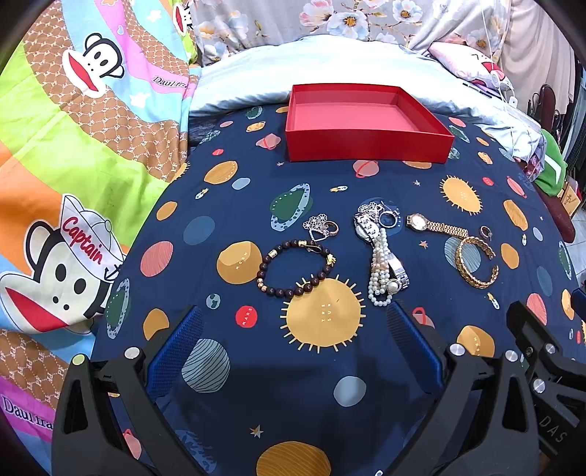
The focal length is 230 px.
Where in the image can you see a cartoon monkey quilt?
[73,165]

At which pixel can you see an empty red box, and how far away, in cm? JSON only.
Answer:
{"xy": [366, 147], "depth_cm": 27.2}

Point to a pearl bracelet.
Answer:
(381, 278)

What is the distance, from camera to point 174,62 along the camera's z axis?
0.501 m

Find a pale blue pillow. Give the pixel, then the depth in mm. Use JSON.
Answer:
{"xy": [330, 62], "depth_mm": 586}

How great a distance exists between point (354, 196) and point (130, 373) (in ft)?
0.834

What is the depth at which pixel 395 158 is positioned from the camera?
28.2 cm

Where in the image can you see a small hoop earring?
(486, 231)

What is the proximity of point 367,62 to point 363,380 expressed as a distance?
911 millimetres

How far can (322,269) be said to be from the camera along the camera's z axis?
0.659 feet

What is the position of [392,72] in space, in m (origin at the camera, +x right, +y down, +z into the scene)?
(0.318, -0.528, 0.523)

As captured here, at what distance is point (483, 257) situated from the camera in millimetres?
183

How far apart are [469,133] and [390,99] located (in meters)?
0.200

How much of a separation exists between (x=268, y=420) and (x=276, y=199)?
226 millimetres

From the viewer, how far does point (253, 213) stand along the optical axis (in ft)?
0.824

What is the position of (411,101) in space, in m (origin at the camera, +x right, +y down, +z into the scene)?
(0.233, -0.268, 0.340)

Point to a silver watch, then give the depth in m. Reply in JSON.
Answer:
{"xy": [397, 269], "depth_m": 0.184}

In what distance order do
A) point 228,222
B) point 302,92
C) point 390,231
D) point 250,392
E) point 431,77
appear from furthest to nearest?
point 431,77 → point 302,92 → point 228,222 → point 390,231 → point 250,392

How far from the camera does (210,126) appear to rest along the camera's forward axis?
0.503 metres

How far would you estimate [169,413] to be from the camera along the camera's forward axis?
126 millimetres

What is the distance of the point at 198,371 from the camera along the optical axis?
152 millimetres

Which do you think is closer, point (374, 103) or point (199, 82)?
point (374, 103)
